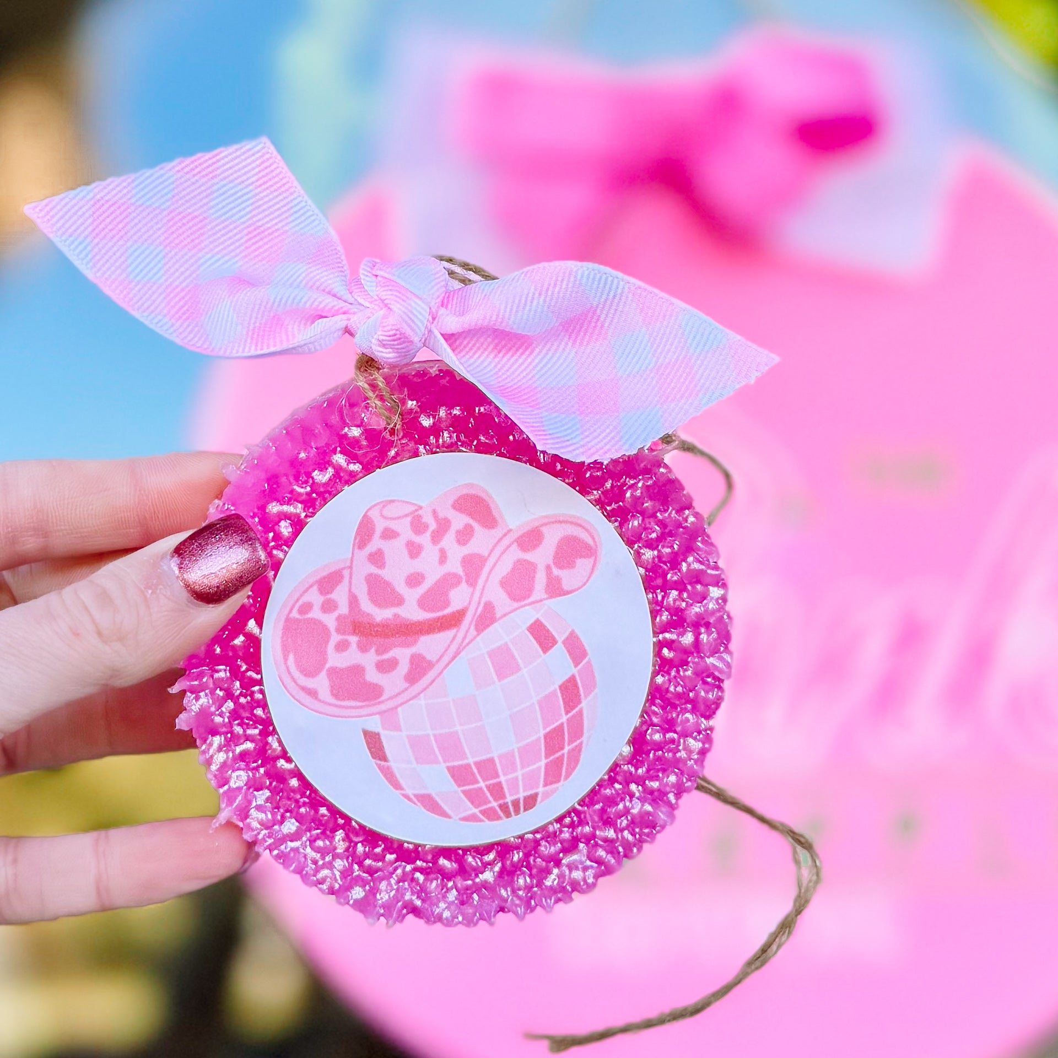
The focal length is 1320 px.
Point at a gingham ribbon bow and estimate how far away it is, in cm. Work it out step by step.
Pixel: (302, 297)
Edge pixels: (26, 208), (735, 387)
Span in the image = sqrt((735 - 26)^2 + (387 - 208)^2) = 731 px
True span ≈ 10.0 cm
Distance from the camera = focal length * true span / span in the image = 1320 * 10.0 / 731 = 18.1 cm
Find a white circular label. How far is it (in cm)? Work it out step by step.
Pixel: (455, 649)
Edge pixels: (338, 805), (576, 494)
Span in the image = sqrt((576 - 338)^2 + (805 - 494)^2) = 392 px
True span ≈ 5.7 cm
Distance from the camera = focal length * true span / span in the image = 1320 * 5.7 / 392 = 19.2 cm
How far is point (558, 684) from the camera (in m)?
0.196
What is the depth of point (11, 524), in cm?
23.3
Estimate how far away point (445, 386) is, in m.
0.196
